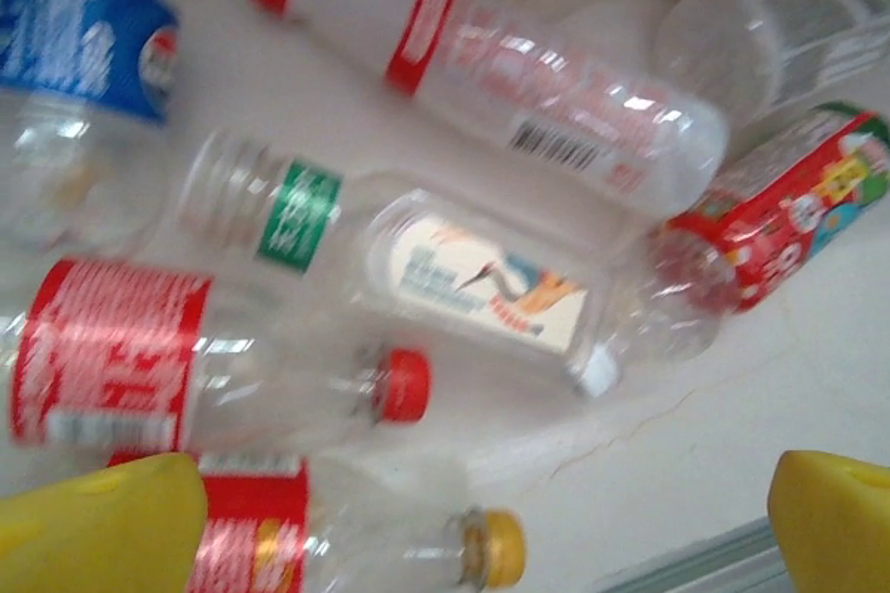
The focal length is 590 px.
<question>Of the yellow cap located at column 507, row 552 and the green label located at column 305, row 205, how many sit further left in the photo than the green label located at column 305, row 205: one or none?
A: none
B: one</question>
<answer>A</answer>
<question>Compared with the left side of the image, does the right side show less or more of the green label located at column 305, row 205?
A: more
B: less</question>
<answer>B</answer>
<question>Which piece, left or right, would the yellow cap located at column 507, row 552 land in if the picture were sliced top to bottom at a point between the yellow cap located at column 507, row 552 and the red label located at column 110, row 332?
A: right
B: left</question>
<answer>A</answer>
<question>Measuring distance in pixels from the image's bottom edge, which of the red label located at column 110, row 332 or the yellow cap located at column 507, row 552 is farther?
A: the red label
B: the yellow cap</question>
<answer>A</answer>
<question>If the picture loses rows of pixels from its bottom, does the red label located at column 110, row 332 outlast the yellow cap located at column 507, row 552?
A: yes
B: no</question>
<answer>A</answer>
